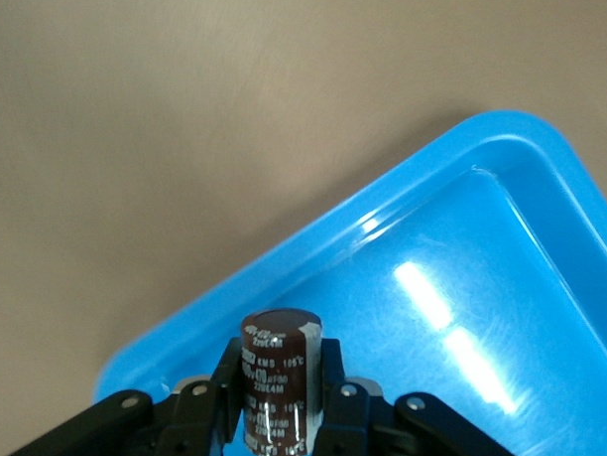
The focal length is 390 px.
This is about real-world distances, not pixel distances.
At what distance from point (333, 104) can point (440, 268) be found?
105 mm

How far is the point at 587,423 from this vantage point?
20.7cm

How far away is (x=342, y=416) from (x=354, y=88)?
164mm

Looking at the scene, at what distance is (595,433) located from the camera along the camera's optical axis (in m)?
0.208

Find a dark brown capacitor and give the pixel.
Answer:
[277,377]

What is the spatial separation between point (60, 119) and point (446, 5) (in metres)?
0.218

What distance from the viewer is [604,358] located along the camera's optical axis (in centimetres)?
20.6

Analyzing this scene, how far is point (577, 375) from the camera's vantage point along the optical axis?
0.207 meters

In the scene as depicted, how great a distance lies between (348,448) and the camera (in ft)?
0.280

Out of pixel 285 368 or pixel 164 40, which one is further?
pixel 164 40

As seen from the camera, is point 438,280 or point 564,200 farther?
point 438,280

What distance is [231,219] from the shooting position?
8.24 inches

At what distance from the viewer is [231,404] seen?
0.422ft

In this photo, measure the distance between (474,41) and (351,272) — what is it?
0.462ft

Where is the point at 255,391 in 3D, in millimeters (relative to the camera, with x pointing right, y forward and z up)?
(-16, 131, -56)

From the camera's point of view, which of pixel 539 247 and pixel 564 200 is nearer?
pixel 564 200

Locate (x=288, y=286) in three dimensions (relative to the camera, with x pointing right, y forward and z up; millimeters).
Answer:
(-8, 206, -31)

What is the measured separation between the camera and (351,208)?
0.578ft
